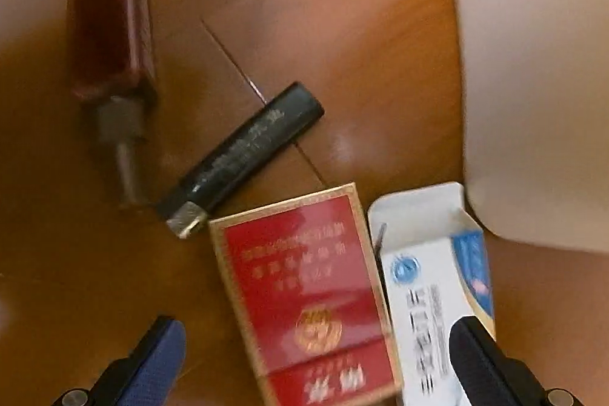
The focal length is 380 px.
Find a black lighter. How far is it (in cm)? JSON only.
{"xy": [243, 158], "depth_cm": 15.6}
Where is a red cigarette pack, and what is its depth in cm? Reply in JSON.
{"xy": [310, 303], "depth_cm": 15.6}
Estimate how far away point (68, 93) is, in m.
0.144
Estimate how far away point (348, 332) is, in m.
0.159
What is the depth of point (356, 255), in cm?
16.1
